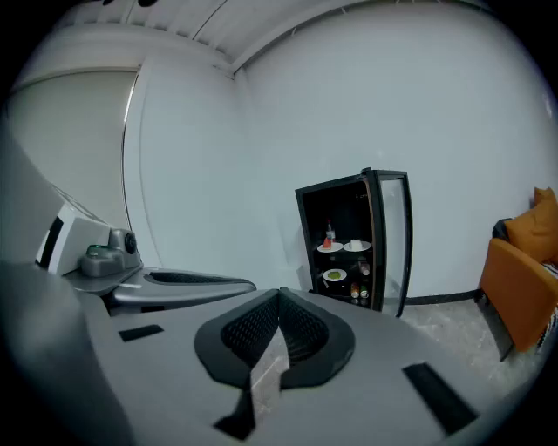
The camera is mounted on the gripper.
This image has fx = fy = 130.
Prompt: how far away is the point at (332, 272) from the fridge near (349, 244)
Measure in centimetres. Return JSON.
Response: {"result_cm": 25.1}

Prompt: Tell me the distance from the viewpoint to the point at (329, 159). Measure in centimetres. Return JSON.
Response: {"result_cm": 87.3}

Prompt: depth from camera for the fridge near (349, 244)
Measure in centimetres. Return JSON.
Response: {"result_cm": 72.0}

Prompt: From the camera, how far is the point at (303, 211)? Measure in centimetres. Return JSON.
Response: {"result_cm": 70.0}

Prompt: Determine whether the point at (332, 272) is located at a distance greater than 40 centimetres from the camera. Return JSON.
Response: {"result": true}

